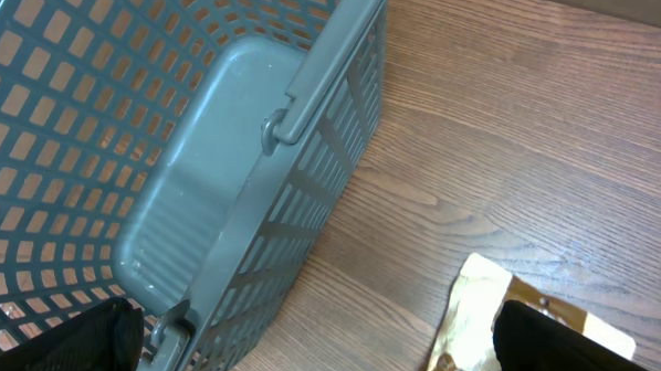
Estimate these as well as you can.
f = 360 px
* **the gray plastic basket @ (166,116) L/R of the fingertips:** left
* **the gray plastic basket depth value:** 44 centimeters
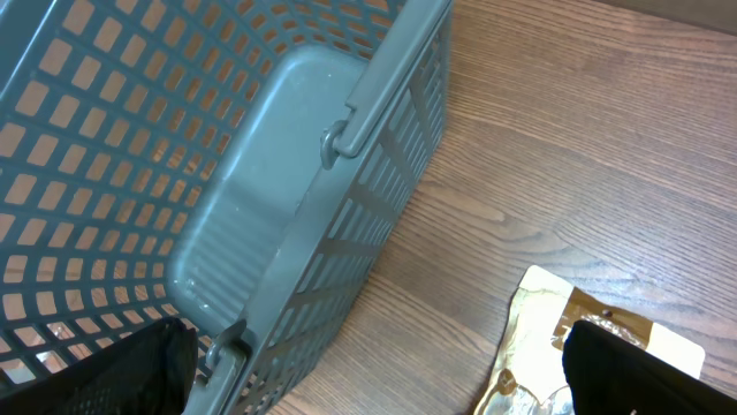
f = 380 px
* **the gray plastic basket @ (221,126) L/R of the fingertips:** left
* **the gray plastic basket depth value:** 44 centimeters
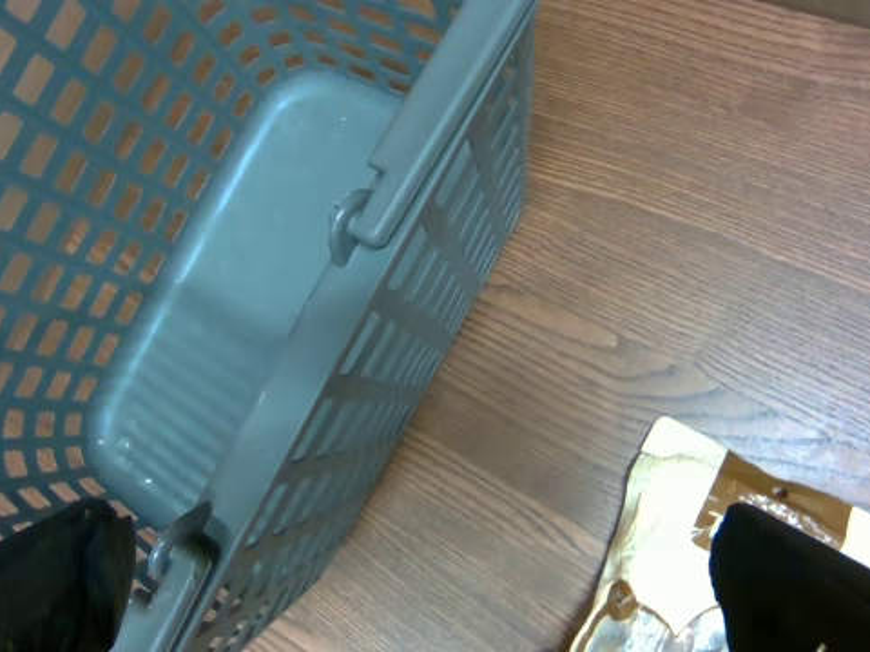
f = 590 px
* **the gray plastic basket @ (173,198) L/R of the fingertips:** left
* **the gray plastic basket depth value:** 44 centimeters
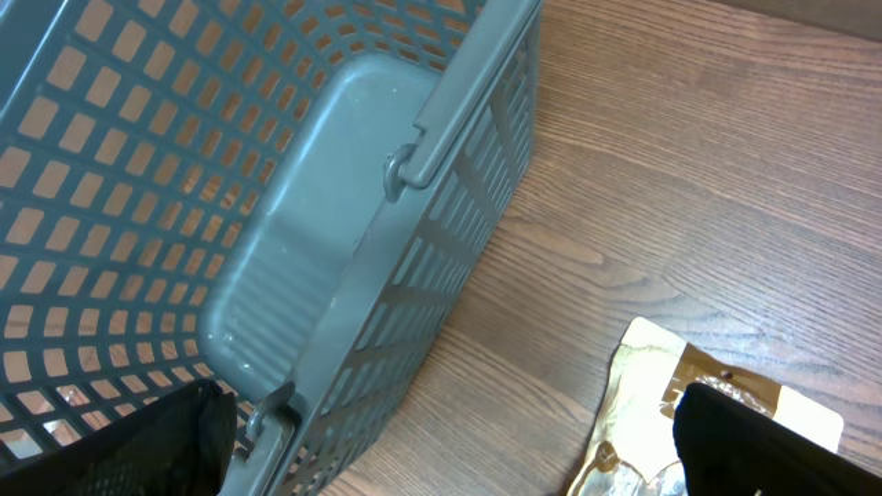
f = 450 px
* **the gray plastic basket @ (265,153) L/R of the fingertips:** left
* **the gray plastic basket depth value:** 44 centimeters
